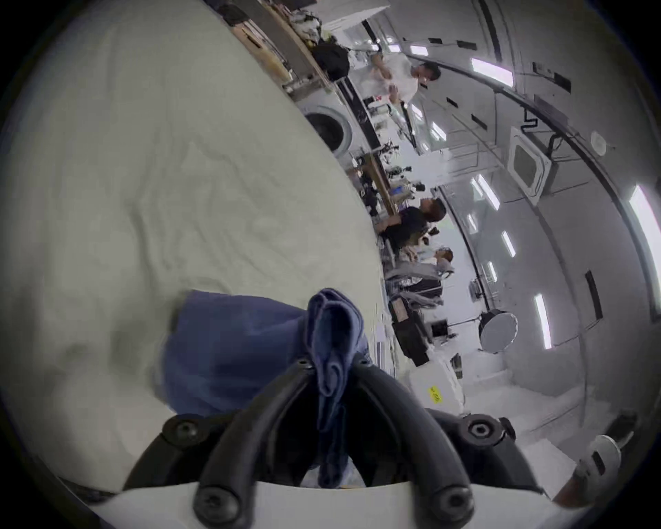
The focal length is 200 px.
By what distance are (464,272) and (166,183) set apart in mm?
8808

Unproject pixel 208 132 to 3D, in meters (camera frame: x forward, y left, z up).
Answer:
(0.227, 0.197, 0.214)

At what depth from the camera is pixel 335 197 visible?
748mm

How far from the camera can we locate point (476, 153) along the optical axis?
4.725m

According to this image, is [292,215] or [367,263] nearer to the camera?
[292,215]

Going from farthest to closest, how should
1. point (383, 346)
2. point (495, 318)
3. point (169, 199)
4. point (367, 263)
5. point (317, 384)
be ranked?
point (495, 318) → point (367, 263) → point (383, 346) → point (169, 199) → point (317, 384)

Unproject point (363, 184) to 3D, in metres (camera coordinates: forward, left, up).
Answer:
(4.872, -0.862, 2.140)

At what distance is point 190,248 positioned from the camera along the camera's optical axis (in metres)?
0.186

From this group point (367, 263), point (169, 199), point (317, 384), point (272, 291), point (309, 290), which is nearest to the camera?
point (317, 384)

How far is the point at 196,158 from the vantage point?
8.08 inches

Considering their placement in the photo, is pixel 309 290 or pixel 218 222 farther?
pixel 309 290

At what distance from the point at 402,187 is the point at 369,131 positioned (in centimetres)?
58.9

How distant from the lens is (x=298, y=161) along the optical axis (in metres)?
0.519

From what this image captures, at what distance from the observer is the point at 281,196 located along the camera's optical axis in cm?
39.0

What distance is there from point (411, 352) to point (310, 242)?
0.315 metres

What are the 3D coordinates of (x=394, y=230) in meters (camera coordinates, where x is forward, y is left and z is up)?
(1.556, -0.524, 0.290)

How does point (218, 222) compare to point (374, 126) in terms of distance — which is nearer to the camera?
point (218, 222)

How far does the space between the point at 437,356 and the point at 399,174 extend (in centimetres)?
560.5

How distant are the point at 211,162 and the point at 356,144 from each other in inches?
48.23

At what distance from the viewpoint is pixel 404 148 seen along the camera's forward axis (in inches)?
258.82

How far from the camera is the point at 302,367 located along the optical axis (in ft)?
0.276

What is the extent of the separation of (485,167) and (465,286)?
15.380 ft

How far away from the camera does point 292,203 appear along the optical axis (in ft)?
1.388
